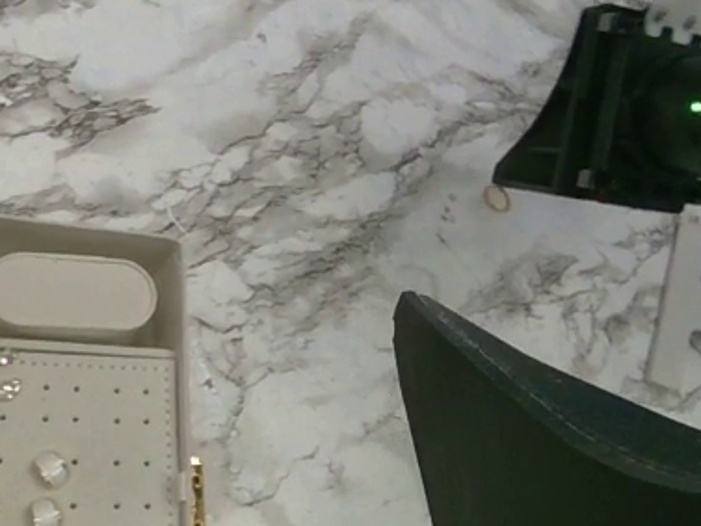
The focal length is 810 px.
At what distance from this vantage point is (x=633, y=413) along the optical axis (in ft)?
0.325

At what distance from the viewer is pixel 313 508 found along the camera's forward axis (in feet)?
1.401

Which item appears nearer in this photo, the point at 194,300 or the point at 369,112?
the point at 194,300

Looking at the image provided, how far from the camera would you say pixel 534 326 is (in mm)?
551

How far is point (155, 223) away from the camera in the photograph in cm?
44.2

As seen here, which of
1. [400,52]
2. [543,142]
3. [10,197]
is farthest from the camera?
[400,52]

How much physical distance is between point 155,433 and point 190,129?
0.724 feet

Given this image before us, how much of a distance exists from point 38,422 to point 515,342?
1.070ft

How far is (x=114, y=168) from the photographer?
1.450ft

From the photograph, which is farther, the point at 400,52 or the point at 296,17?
the point at 400,52

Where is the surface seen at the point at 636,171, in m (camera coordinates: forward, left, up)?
(0.440, -0.142, 0.047)

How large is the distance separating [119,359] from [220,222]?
15.6 cm

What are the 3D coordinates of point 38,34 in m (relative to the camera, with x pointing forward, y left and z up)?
(0.450, 0.186, 0.137)

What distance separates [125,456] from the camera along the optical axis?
0.309 m

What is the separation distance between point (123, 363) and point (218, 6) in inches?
11.68

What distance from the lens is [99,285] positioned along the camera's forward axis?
32.2cm

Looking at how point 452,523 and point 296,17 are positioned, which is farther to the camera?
point 296,17

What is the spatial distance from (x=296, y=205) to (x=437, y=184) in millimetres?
112

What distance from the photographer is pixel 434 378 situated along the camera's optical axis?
0.434ft

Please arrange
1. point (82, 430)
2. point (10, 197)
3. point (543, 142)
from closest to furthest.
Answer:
point (82, 430)
point (10, 197)
point (543, 142)

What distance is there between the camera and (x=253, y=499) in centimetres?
41.2

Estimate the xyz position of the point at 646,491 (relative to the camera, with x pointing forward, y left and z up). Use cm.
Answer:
(7.6, -2.5, -1.9)

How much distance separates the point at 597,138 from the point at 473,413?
13.71 inches
